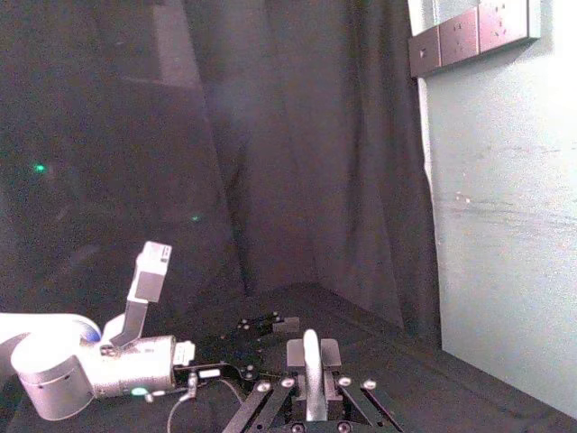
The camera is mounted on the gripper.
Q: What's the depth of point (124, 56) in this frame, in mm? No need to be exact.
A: 662 millimeters
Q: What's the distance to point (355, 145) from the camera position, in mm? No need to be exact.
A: 825 millimeters
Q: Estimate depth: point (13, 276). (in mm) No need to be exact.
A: 665 millimeters
